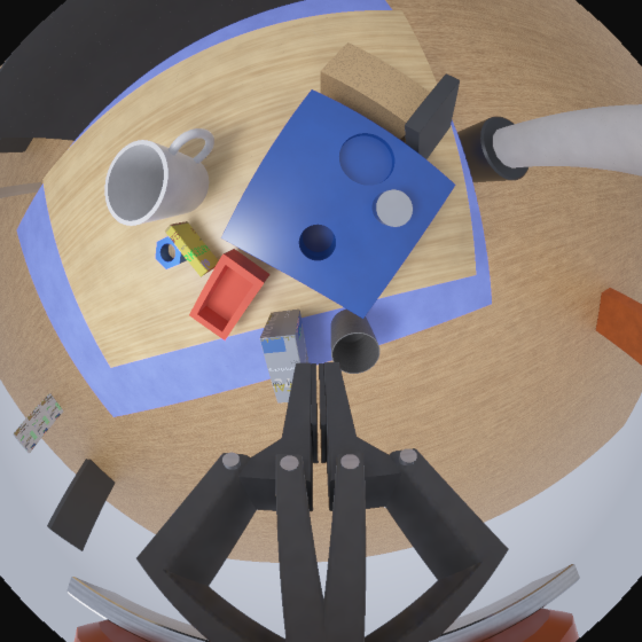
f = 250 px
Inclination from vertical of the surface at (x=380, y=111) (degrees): 1°
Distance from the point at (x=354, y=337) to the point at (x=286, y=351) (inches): 4 in
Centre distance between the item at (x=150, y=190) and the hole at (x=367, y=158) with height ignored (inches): 8 in
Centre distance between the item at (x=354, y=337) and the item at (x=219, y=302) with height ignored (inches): 6 in
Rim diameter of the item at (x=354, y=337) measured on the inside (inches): 2 in
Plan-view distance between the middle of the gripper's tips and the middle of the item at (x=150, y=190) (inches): 8 in
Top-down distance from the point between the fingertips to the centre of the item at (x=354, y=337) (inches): 3 in
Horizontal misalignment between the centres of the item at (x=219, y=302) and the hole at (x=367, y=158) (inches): 8 in
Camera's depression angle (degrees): 65°
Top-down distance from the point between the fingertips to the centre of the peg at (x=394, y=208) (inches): 4 in
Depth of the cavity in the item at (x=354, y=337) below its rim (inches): 3 in
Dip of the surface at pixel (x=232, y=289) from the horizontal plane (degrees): 0°
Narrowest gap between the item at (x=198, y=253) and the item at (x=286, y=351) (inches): 4 in
